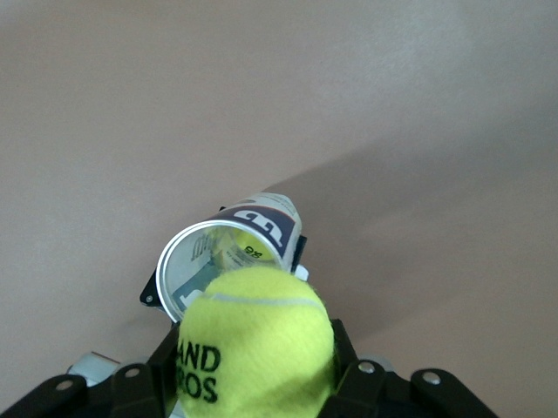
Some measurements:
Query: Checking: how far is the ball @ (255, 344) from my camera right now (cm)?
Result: 10.7 centimetres
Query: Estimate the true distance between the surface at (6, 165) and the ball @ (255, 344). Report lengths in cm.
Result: 43.6 centimetres
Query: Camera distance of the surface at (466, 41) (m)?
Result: 0.352 metres
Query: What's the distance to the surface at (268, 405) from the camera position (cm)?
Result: 10.4 centimetres
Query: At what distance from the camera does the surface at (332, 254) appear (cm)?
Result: 39.7 centimetres
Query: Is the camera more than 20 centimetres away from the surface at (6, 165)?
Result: yes
